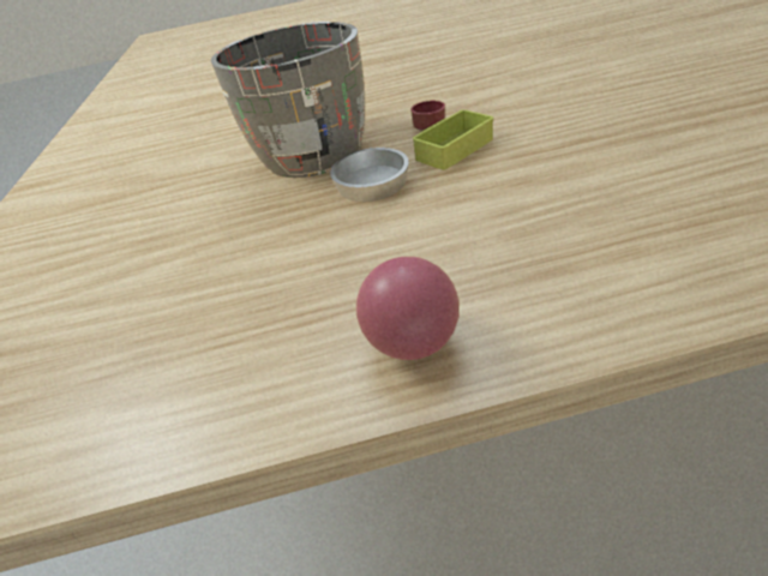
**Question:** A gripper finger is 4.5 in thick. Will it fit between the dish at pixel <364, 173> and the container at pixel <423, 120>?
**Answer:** no

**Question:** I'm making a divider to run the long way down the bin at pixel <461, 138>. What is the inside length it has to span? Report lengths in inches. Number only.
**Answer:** 2.7

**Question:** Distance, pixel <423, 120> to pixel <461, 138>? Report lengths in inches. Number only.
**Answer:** 3.2

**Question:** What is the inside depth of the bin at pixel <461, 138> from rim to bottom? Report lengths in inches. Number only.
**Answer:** 0.8

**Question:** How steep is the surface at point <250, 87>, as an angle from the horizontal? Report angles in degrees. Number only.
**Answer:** 89

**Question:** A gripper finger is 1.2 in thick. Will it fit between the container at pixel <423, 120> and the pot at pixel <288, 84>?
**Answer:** yes

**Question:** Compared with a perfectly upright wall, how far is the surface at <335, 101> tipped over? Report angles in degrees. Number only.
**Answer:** 4

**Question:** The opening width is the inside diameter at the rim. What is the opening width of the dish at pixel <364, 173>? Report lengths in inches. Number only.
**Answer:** 2.5

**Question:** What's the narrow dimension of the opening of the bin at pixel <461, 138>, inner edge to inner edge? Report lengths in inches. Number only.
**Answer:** 1.4

